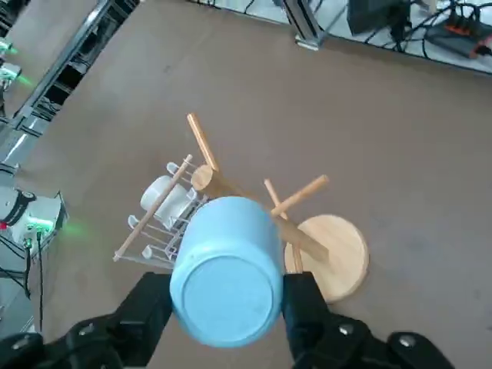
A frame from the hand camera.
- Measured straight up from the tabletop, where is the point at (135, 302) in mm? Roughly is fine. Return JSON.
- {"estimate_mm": 443}
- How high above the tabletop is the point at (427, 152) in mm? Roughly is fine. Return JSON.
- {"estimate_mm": 0}
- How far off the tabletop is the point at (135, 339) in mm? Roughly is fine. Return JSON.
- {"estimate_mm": 446}
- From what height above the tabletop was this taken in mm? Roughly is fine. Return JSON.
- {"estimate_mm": 523}
